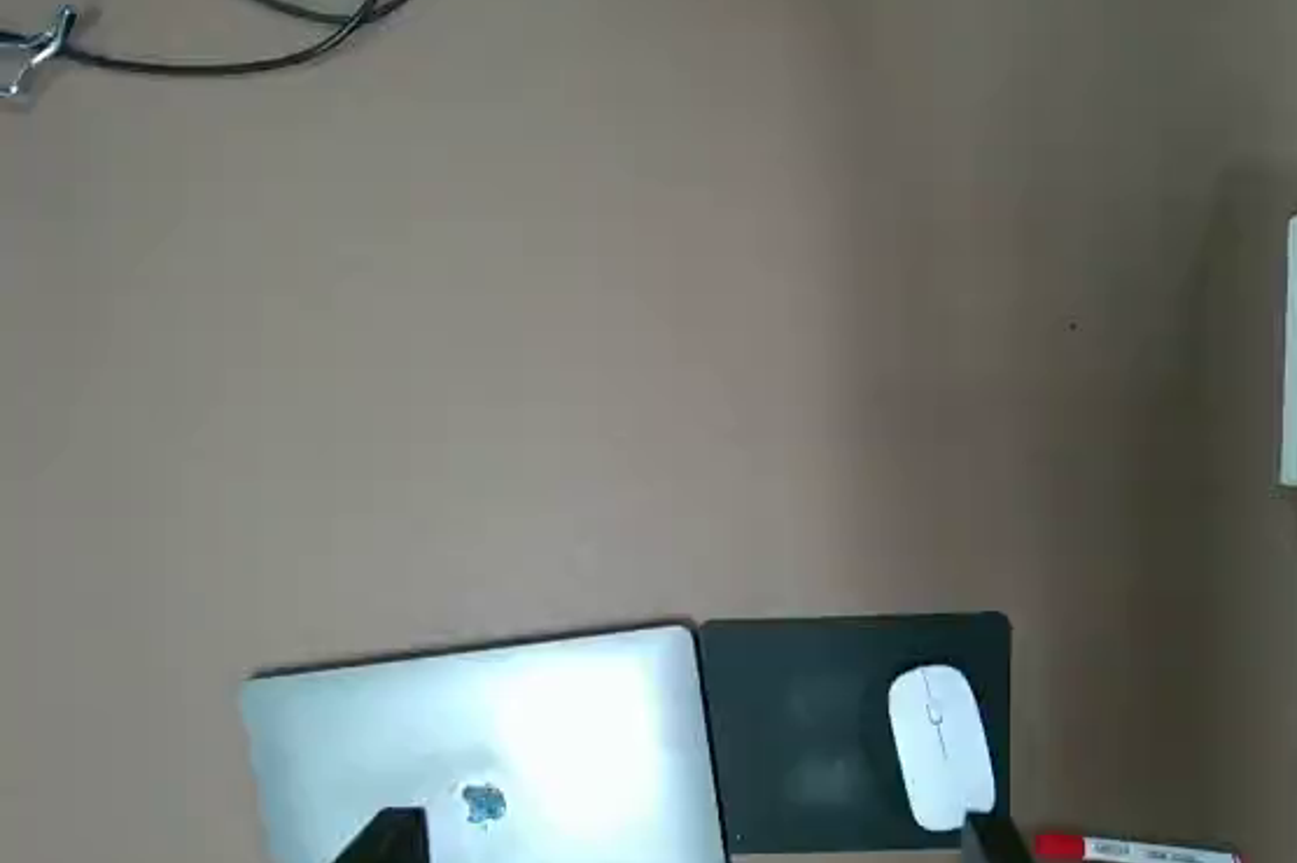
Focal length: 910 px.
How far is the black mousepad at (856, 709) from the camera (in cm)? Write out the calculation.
Real span ~ 16.0 cm
Opposite edges: (854, 619), (861, 850)
Span in pixels = sqrt((861 - 854)**2 + (850 - 619)**2) = 231 px
Distance from the camera = focal length * real span / span in pixels = 910 * 16.0 / 231 = 63.0 cm
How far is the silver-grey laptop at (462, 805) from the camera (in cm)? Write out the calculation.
Real span ~ 30.4 cm
Opposite edges: (266, 830), (713, 774)
Span in pixels = sqrt((713 - 266)**2 + (830 - 774)**2) = 450 px
Distance from the camera = focal length * real span / span in pixels = 910 * 30.4 / 450 = 61.5 cm
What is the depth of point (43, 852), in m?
0.616
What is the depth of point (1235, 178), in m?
0.574
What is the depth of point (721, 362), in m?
0.585
